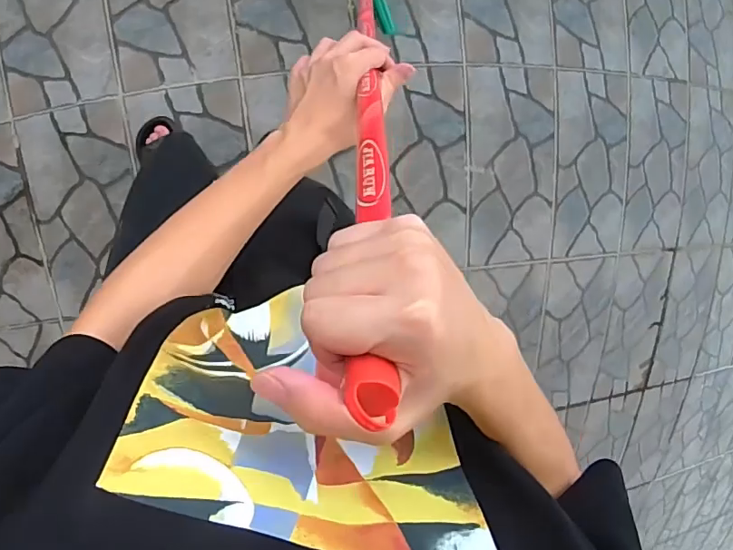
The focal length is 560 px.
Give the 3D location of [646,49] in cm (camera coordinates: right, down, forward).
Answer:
(94.7, -72.6, 154.2)

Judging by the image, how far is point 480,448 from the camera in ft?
1.096

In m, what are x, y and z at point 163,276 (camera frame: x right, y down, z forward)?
(-0.143, 0.000, 0.379)

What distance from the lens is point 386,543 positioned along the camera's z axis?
23.4 centimetres

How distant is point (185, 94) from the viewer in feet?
4.259

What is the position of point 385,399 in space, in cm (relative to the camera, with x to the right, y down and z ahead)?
(0.8, 5.0, 22.3)

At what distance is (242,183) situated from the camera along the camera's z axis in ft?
1.397

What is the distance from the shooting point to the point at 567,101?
5.107ft

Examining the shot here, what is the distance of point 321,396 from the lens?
8.89 inches

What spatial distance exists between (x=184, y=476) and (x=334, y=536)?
0.071m

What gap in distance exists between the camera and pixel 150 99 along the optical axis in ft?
4.129

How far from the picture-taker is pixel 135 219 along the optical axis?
65.8 cm

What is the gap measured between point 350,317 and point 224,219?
8.86 inches

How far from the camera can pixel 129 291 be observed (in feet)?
1.192

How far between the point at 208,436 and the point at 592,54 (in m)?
1.664

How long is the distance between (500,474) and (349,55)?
36.3cm

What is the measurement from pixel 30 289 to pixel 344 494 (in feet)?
4.623

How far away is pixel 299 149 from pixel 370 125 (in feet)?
0.258
